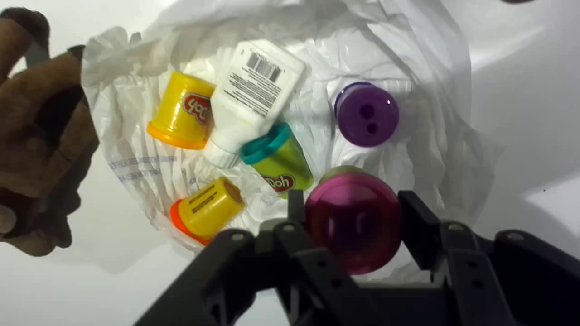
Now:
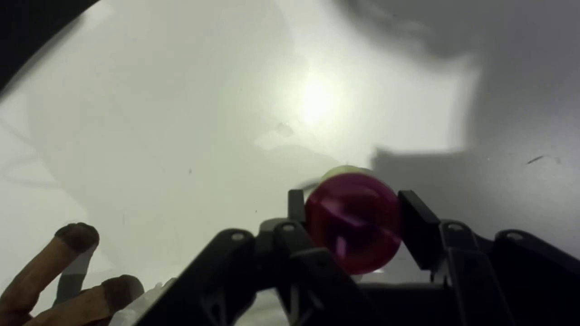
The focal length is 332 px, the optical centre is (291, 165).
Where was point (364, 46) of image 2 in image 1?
out of view
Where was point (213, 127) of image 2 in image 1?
out of view
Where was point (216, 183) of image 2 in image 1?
out of view
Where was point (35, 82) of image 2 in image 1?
out of view
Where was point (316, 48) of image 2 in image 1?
out of view
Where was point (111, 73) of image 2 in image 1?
out of view
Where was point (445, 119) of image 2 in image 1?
out of view
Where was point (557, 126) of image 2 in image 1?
out of view
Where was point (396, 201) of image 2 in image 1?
on the gripper
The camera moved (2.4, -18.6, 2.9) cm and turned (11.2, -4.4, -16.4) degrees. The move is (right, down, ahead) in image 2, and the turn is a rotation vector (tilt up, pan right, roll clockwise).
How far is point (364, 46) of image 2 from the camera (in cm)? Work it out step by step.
In image 1: out of view, so can't triangulate
Estimated depth ≈ 24.1 cm
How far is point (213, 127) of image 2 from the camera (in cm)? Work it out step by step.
In image 1: out of view, so can't triangulate
Estimated depth ≈ 27.6 cm
